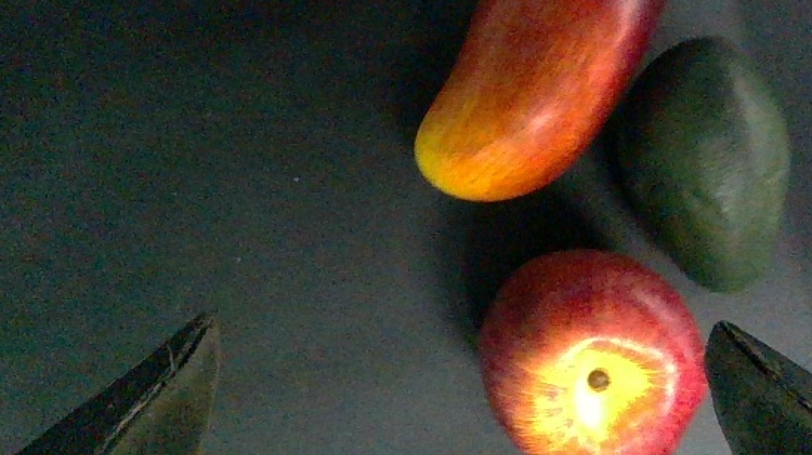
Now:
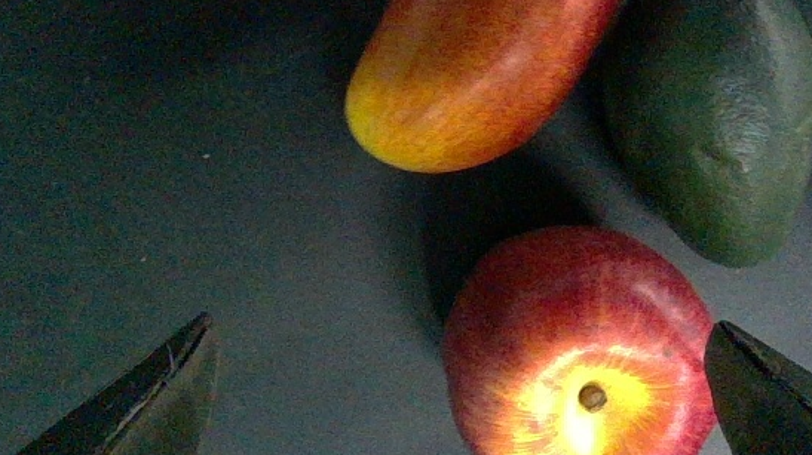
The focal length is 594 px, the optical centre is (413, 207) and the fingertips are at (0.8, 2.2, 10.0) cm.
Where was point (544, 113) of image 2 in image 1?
[568, 158]
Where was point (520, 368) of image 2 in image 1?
[542, 349]
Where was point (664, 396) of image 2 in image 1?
[655, 380]
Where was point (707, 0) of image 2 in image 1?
[697, 80]
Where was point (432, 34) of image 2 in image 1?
[486, 94]
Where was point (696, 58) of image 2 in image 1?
[688, 124]
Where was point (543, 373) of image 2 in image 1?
[561, 354]
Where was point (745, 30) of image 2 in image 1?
[725, 104]
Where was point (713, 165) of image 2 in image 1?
[700, 205]
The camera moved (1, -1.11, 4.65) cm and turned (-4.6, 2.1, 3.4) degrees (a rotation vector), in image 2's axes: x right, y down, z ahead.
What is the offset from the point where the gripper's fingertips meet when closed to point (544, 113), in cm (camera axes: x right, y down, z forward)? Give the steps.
Match in image 1: (568, 158)
Lens distortion: small
Corrected for the turn = (568, 158) rotated by (4.6, -2.1, -3.4) degrees = (542, 102)
Shift in y = 102 - 113 = -11 px
Pixels from centre = 102 - 207 = -105 px
Depth = (focal length × move down - pixels from centre × move ahead) / shift = (594 × (-1.11) - (-105) × 4.65) / (-11) = (-659.34 - (-488.25)) / (-11) = -171.09 / (-11) = 15.6 cm
Right of the camera = (x - centre x) × depth / focal length = (544 - 413) × 15.6 / 594 = 3.4 cm
Down from the camera = (y - centre y) × depth / focal length = (113 - 207) × 15.6 / 594 = -2.5 cm
From the fingertips = (right, down, depth) - fingertips = (3.4, -2.5, 15.6) - (0.8, 2.2, 10.0) = (2.6, -4.7, 5.6) cm
If I closed now, would that point be between the fingertips? no
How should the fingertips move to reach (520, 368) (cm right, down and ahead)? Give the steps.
Match in image 1: (542, 349)
Lens distortion: small
Corrected for the turn = (542, 349) rotated by (4.6, -2.1, -3.4) degrees = (524, 292)
Shift in y = 292 - 368 = -76 px
Pixels from centre = 292 - 207 = 85 px
Depth = (focal length × move down - pixels from centre × move ahead) / shift = (594 × (-1.11) - 85 × 4.65) / (-76) = (-659.34 - 395.25) / (-76) = -1054.59 / (-76) = 13.9 cm
Right of the camera = (x - centre x) × depth / focal length = (520 - 413) × 13.9 / 594 = 2.5 cm
Down from the camera = (y - centre y) × depth / focal length = (368 - 207) × 13.9 / 594 = 3.8 cm
From the fingertips = (right, down, depth) - fingertips = (2.5, 3.8, 13.9) - (0.8, 2.2, 10.0) = (1.7, 1.6, 3.9) cm
If I closed now, would that point be between the fingertips? no
